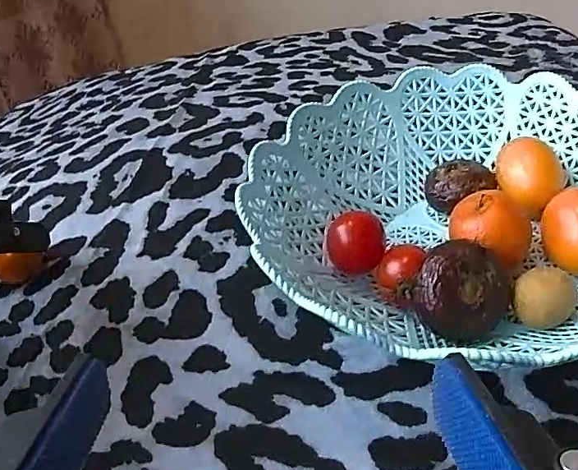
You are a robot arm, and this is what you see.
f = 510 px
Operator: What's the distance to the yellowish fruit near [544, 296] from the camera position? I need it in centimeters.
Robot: 18.2 cm
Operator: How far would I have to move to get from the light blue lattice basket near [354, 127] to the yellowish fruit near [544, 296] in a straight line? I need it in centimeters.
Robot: 15.1 cm
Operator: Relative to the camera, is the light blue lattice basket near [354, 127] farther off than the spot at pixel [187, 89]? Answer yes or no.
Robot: No
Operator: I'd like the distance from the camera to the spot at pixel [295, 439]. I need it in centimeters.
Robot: 18.0 cm
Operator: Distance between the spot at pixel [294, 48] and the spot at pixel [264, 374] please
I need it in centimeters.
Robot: 41.9 cm
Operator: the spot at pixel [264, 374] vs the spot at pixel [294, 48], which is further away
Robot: The spot at pixel [294, 48]
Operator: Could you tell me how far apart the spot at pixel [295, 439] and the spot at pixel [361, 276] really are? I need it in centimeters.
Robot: 8.0 cm
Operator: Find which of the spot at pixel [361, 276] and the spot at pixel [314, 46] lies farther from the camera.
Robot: The spot at pixel [314, 46]
